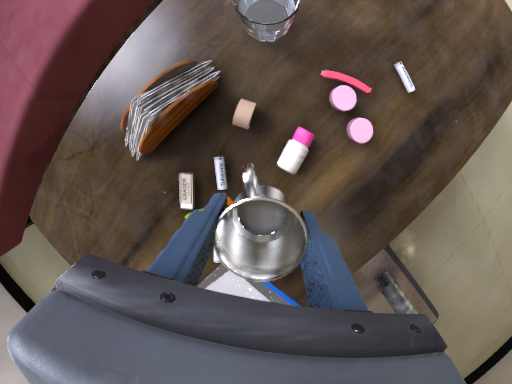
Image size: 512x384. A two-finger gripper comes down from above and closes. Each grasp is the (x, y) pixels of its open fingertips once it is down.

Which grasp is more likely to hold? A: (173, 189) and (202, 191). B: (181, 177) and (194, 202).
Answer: A

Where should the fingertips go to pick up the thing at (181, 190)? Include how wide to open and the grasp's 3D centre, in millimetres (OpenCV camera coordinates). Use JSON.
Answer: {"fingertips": [[175, 189], [201, 190]], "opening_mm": 44, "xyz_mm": [-105, -3, 386]}

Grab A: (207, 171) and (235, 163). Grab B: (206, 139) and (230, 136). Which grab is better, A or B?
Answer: A

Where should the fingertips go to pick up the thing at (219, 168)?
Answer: [[209, 171], [233, 170]]

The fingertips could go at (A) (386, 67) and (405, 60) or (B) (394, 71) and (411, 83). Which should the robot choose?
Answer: A

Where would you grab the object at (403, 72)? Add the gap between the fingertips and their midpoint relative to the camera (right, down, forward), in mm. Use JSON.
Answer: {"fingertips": [[394, 81], [410, 73]], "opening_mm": 35, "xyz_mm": [227, -178, 322]}

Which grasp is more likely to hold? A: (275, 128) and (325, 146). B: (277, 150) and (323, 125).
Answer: A

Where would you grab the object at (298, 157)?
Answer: [[279, 140], [310, 157]]

